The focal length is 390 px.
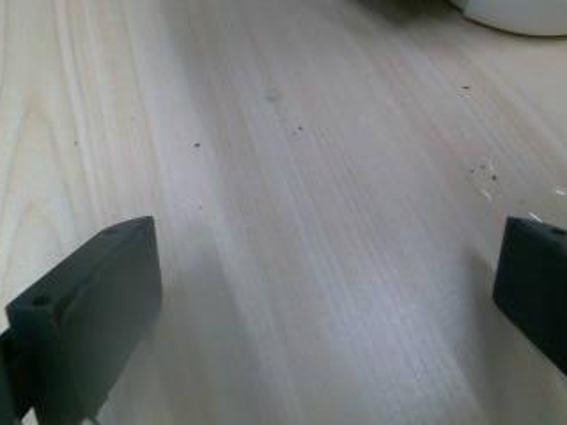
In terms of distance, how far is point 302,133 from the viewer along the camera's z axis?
4.89 inches

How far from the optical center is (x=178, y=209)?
0.368ft

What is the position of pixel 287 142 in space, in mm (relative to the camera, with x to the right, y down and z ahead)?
(1, -22, 123)

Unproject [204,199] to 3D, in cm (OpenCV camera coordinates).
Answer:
(-2.3, -0.4, 11.4)

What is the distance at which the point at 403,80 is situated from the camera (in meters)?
0.13

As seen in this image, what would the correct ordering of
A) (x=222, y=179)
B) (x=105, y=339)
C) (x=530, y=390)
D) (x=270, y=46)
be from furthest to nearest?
(x=270, y=46) > (x=222, y=179) > (x=530, y=390) > (x=105, y=339)

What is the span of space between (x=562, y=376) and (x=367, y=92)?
0.10 m

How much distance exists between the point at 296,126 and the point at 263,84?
0.02m

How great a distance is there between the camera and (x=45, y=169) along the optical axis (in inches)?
4.75

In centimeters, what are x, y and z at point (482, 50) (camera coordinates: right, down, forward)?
(7.4, -6.0, 14.0)

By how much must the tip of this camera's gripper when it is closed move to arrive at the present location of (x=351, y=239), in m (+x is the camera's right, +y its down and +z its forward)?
(0.007, 0.001, -0.006)

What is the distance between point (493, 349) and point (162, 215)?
9.4cm

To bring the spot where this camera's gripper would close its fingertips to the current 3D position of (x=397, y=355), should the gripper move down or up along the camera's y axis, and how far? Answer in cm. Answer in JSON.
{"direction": "down", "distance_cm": 2.8}

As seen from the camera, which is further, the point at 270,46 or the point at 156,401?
the point at 270,46

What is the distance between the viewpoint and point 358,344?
93 mm

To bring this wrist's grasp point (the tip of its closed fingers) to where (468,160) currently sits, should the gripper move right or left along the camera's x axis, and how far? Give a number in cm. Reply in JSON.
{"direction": "right", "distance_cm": 4.6}

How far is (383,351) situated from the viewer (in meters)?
0.09

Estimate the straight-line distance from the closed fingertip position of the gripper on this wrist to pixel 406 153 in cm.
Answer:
3.7

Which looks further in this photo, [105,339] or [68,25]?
[68,25]

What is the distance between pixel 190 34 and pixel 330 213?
9.3 centimetres

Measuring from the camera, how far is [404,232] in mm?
107

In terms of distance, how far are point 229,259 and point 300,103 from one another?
0.195ft

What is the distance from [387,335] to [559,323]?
0.04m

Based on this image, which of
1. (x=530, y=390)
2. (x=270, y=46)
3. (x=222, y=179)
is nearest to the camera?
(x=530, y=390)

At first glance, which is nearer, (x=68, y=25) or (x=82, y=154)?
(x=82, y=154)

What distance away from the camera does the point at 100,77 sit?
0.456 feet

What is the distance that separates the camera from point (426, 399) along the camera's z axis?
8.7cm
